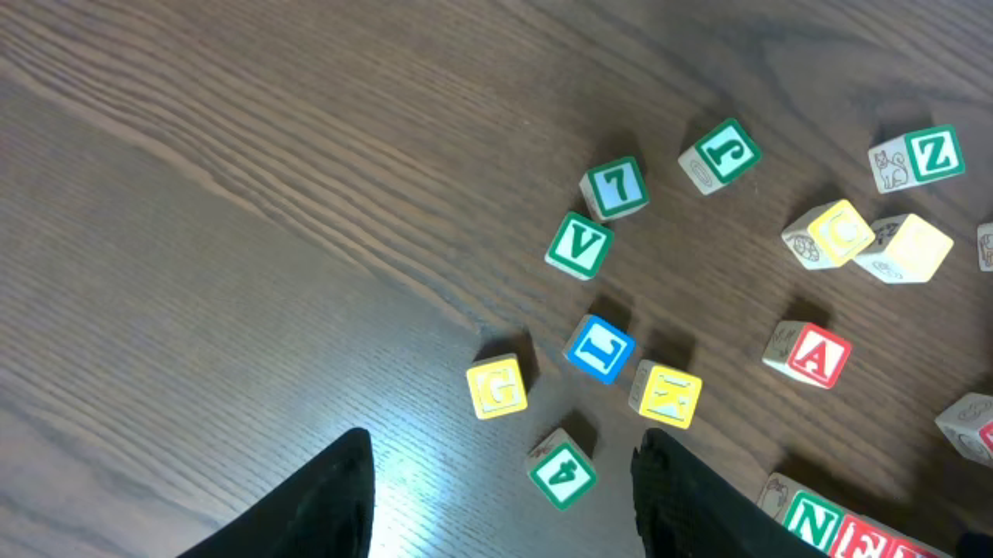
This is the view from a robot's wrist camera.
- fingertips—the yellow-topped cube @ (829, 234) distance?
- 0.279 meters
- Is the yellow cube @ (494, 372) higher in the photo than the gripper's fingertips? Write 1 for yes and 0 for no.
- 1
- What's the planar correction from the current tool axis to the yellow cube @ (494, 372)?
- left 0.003 meters; down 0.104 meters
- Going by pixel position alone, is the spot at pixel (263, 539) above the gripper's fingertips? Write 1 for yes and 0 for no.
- 0
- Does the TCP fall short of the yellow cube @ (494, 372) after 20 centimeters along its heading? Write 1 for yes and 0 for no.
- 0
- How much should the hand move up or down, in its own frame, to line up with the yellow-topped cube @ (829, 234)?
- down 0.032 meters
